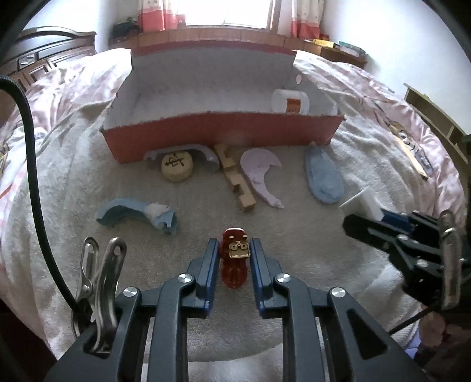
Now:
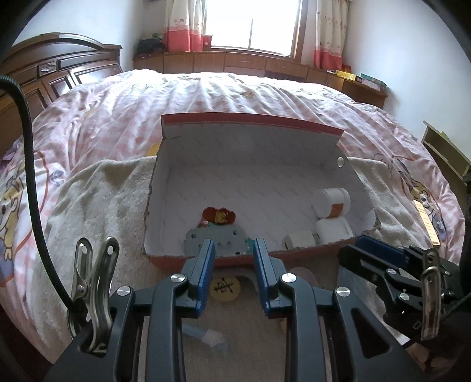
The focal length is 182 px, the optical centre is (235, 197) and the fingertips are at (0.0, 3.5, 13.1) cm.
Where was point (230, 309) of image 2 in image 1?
[181, 188]
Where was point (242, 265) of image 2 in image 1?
[196, 141]
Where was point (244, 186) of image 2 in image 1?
[205, 97]
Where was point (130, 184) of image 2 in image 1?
[103, 115]
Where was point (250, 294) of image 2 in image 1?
[204, 173]
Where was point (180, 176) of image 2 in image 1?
[148, 99]
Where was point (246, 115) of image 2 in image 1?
[203, 41]
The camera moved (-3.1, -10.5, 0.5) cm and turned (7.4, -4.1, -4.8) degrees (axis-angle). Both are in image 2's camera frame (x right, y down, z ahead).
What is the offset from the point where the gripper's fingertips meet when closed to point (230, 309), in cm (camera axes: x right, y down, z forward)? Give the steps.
In image 1: (181, 188)
Lens distortion: too large to triangulate
Estimated depth ≈ 15.9 cm
Right of the camera ≈ -0.6 cm
Down from the camera ≈ 11.4 cm
From the fingertips = (right, down, depth) - fingertips = (-0.6, 11.4, 15.9) - (0.0, 3.5, 13.1) = (-0.6, 7.9, 2.8) cm
Is that point where the fingertips would close? no
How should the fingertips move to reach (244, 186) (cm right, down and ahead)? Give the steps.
In image 1: (205, 97)
Lens distortion: too large to triangulate
Estimated depth ≈ 26.0 cm
Right of the camera ≈ 1.2 cm
Down from the camera ≈ -1.7 cm
From the fingertips = (right, down, depth) - fingertips = (1.2, -1.7, 26.0) - (0.0, 3.5, 13.1) = (1.2, -5.2, 12.9) cm
Is that point where the fingertips would close? no
